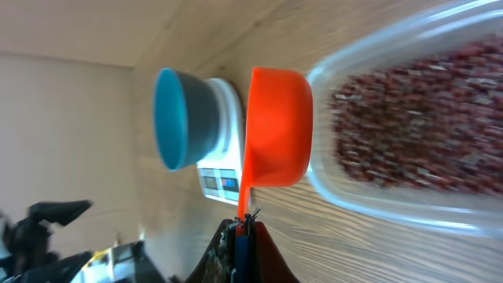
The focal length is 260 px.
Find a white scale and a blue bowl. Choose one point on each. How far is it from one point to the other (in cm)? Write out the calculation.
White scale: at (221, 165), depth: about 44.3 cm
Blue bowl: at (185, 108), depth: about 34.7 cm
Offset across the image: about 9.4 cm
Depth offset = 44.3 - 34.7 = 9.6 cm
Distance = sqrt(offset across the image^2 + depth offset^2) = sqrt(9.4^2 + 9.6^2) = 13.4 cm
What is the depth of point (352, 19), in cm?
25.0
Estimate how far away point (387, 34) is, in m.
0.157
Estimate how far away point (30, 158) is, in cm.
91.0
